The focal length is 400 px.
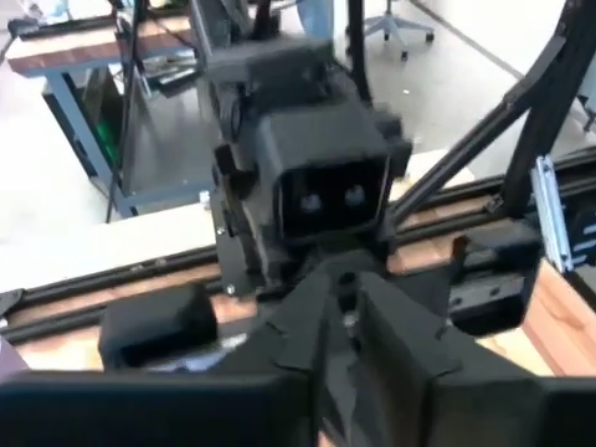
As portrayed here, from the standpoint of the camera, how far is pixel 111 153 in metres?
1.601

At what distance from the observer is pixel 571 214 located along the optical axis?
601 mm

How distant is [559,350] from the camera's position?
44.1 cm

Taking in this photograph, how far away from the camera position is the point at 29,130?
8.088ft

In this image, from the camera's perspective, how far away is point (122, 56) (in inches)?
48.60

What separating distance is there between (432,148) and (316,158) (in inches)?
85.34

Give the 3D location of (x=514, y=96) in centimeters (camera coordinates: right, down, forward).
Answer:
(24.1, -14.2, 44.0)

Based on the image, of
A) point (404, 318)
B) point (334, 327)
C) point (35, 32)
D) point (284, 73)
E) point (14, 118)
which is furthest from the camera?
point (14, 118)

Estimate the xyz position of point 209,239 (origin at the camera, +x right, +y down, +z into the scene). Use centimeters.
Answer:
(-12.8, 2.3, 58.7)

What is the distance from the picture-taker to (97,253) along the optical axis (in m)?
0.585

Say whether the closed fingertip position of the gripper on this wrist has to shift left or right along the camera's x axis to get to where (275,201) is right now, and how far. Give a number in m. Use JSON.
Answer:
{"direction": "left", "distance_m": 0.021}

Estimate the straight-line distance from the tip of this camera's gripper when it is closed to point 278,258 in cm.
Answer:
6.0

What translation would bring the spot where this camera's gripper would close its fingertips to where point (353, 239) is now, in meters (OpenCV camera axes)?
(0.011, -0.013, 0.065)

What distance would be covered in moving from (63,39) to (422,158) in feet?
3.889

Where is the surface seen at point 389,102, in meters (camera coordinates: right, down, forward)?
(0.575, -0.761, 2.518)

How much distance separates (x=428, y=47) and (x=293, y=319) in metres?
3.393

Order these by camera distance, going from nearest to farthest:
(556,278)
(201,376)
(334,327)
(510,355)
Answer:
(201,376), (334,327), (510,355), (556,278)

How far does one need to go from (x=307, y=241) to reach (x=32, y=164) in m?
2.515

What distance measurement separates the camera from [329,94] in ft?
0.661

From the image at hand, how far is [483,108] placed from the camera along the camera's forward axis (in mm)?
2386

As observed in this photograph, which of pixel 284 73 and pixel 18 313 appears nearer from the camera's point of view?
pixel 284 73

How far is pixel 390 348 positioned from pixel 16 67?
1.485 meters

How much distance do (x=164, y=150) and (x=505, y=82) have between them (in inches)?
85.46

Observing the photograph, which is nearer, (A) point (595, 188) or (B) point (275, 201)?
(B) point (275, 201)

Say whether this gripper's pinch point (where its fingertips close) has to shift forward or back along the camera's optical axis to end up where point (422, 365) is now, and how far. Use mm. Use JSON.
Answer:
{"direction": "back", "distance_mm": 48}

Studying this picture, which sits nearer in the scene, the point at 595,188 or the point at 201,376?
the point at 201,376

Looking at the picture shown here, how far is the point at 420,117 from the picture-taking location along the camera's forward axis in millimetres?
2379
